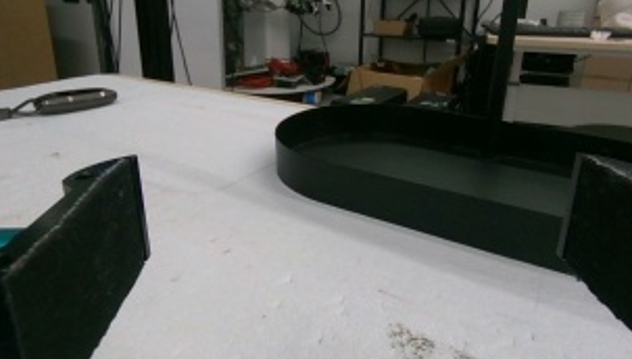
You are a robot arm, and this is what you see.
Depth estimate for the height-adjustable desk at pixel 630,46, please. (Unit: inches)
approximately 47.3in

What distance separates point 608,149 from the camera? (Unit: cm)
approximately 34.0cm

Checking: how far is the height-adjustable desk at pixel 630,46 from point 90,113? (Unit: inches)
approximately 52.2in

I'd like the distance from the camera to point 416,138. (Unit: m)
approximately 0.406m

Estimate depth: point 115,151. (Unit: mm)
approximately 386mm

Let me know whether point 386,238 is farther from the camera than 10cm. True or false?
true

